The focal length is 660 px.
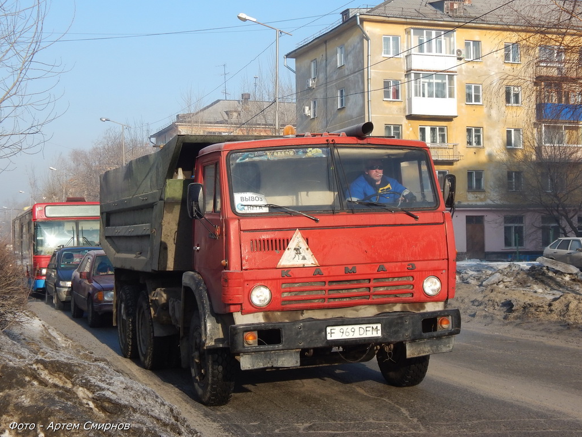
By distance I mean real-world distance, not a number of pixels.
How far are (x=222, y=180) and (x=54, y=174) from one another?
6763 cm

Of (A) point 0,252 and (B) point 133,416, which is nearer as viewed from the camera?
(B) point 133,416

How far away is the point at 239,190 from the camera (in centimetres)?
582

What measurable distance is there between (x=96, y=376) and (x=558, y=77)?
32.1ft

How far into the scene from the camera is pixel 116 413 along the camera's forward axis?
4.33 m

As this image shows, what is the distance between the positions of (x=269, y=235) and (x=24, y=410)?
2349 mm

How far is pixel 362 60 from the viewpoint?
42735mm

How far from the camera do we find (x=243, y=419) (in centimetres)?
567

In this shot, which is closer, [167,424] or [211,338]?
[167,424]

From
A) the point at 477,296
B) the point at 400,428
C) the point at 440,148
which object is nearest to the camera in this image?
the point at 400,428

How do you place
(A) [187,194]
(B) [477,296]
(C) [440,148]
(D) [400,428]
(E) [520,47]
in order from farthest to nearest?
(C) [440,148] → (B) [477,296] → (E) [520,47] → (A) [187,194] → (D) [400,428]

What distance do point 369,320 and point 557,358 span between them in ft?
12.8

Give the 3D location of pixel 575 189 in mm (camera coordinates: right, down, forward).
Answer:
(16976, -1732, 39539)

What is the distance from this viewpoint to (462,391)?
644 centimetres

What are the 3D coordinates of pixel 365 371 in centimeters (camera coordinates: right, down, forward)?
(85, 175, 762)

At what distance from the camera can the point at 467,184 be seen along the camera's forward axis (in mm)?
45576

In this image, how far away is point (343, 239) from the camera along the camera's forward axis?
5.69 meters

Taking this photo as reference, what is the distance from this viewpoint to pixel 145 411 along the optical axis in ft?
14.6

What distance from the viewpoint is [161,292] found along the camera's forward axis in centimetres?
765

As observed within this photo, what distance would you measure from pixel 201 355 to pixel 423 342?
2.01 m

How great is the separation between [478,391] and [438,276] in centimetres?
137

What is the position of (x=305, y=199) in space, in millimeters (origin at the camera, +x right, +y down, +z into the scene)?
(127, -165, 5859)

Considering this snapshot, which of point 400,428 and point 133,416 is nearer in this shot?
point 133,416
